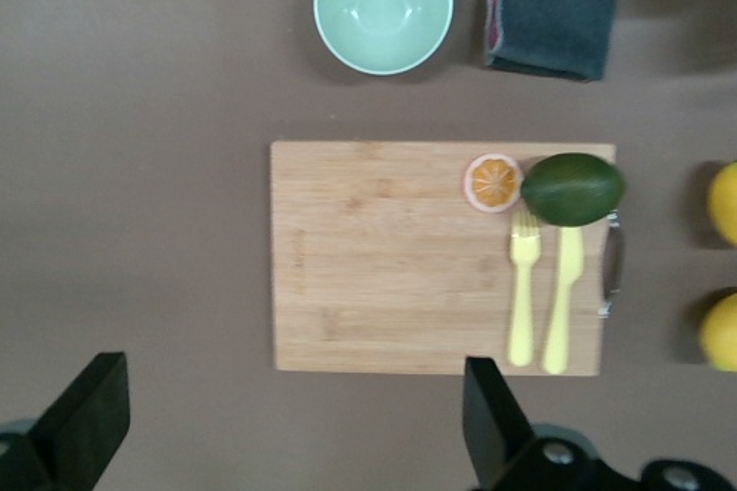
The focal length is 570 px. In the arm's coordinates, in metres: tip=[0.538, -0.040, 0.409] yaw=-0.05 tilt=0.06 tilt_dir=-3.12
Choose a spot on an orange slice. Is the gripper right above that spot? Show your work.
Orange slice: pixel (494, 175)
Spot straight below the gripper: (350, 174)
Error right in the picture ≈ 0.138 m
Error up in the picture ≈ -0.001 m
Picture right, in the arm's axes = (cos(yaw), sin(yaw)) = (cos(-0.05), sin(-0.05)) = (0.999, -0.050)
Picture up, in the arm's axes = (-sin(yaw), cos(yaw)) = (0.050, 0.999)
Move = error right · picture right + error up · picture up = 0.138 · (0.999, -0.050) + (-0.001) · (0.050, 0.999) = (0.138, -0.008) m
Target = tip + move = (0.538, -0.040) + (0.138, -0.008) = (0.676, -0.048) m
Length of the move = √(0.138² + (-0.008)²) = 0.138 m
Lined up (within 0.02 m)? 0.138 ≥ 0.02, so no
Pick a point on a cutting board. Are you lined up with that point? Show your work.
Cutting board: pixel (392, 274)
Spot straight below the gripper: (350, 174)
Error right in the picture ≈ 0.041 m
Error up in the picture ≈ -0.101 m
Picture right, in the arm's axes = (cos(yaw), sin(yaw)) = (cos(-0.05), sin(-0.05)) = (0.999, -0.050)
Picture up, in the arm's axes = (-sin(yaw), cos(yaw)) = (0.050, 0.999)
Move = error right · picture right + error up · picture up = 0.041 · (0.999, -0.050) + (-0.101) · (0.050, 0.999) = (0.036, -0.103) m
Target = tip + move = (0.538, -0.040) + (0.036, -0.103) = (0.574, -0.143) m
Length of the move = √(0.036² + (-0.103)²) = 0.109 m
Lined up (within 0.02 m)? 0.109 ≥ 0.02, so no
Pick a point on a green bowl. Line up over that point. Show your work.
Green bowl: pixel (383, 3)
Spot straight below the gripper: (350, 174)
Error right in the picture ≈ 0.032 m
Error up in the picture ≈ 0.162 m
Picture right, in the arm's axes = (cos(yaw), sin(yaw)) = (cos(-0.05), sin(-0.05)) = (0.999, -0.050)
Picture up, in the arm's axes = (-sin(yaw), cos(yaw)) = (0.050, 0.999)
Move = error right · picture right + error up · picture up = 0.032 · (0.999, -0.050) + 0.162 · (0.050, 0.999) = (0.040, 0.160) m
Target = tip + move = (0.538, -0.040) + (0.040, 0.160) = (0.578, 0.120) m
Length of the move = √(0.040² + 0.160²) = 0.165 m
Lined up to begin with (within 0.02 m)? 0.165 ≥ 0.02, so no
